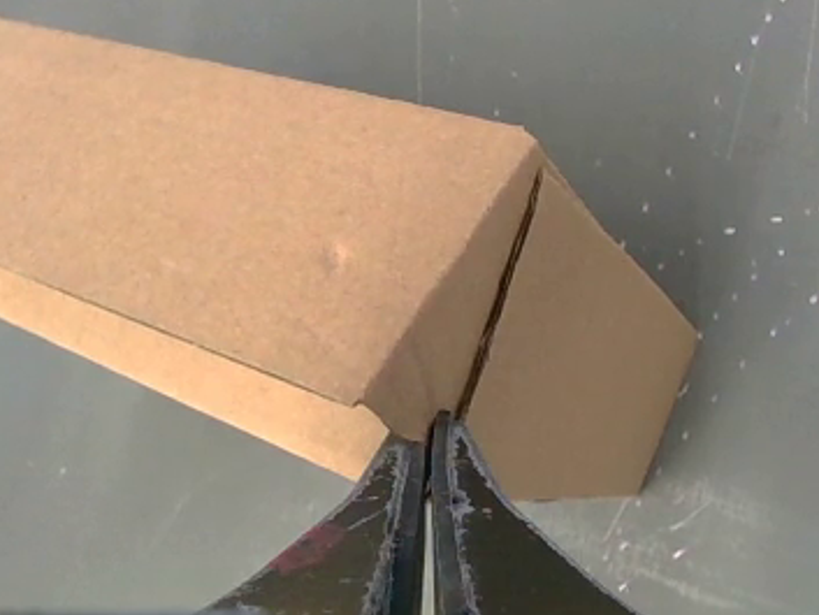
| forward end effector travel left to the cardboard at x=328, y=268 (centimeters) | 1.5 |
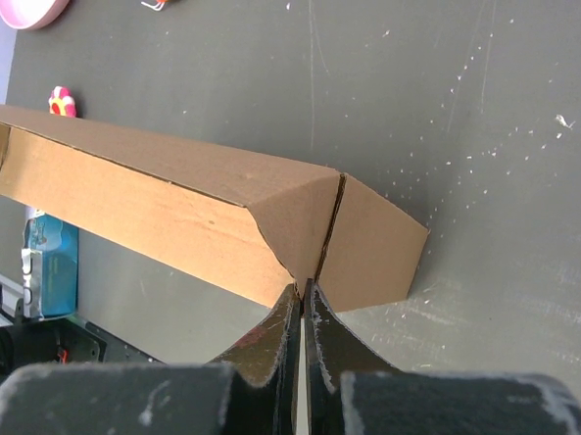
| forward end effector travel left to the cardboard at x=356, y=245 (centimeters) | 4.4 |
